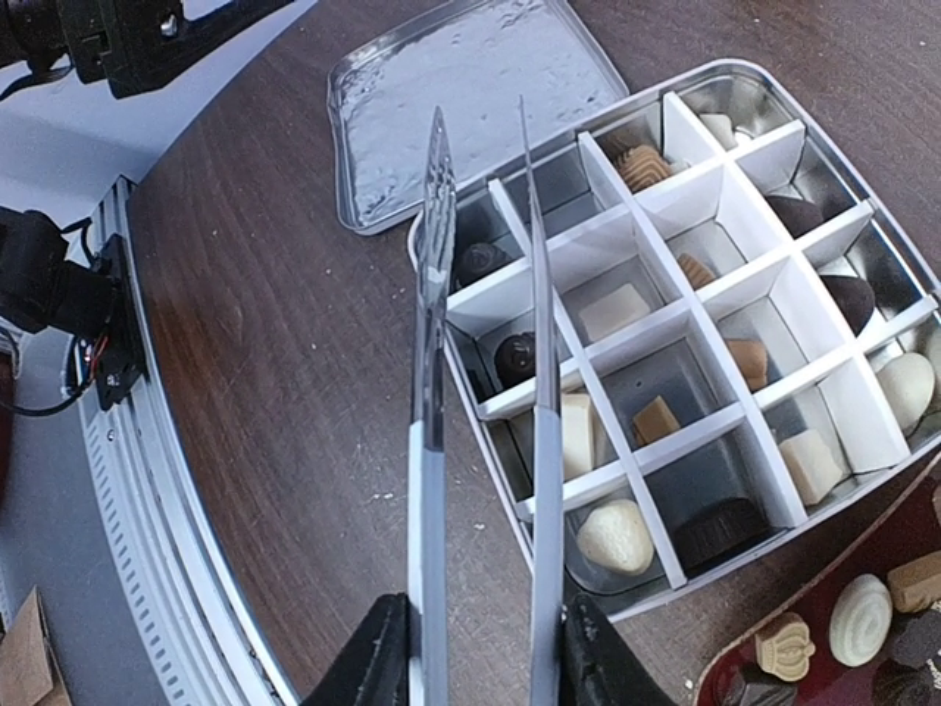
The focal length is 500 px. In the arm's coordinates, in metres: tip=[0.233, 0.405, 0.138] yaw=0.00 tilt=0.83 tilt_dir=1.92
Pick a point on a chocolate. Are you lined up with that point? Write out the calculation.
Chocolate: at (850, 293)
Where the gripper would land if lowered straight down: (486, 616)
Error right in the picture ≈ 0.127 m
Error up in the picture ≈ 0.096 m
Picture right, in the arm's axes = (cos(yaw), sin(yaw)) = (cos(0.00), sin(0.00)) = (1.000, 0.000)
Picture up, in the arm's axes = (-sin(yaw), cos(yaw)) = (0.000, 1.000)
Move = error right × picture right + error up × picture up = 0.127 × (1.000, 0.000) + 0.096 × (0.000, 1.000) = (0.127, 0.096) m
Goal = tip + move = (0.233, 0.405) + (0.127, 0.096) = (0.360, 0.501) m
Length of the move = √(0.127² + 0.096²) = 0.159 m
Lined up (within 0.02 m)? 0.159 ≥ 0.02, so no
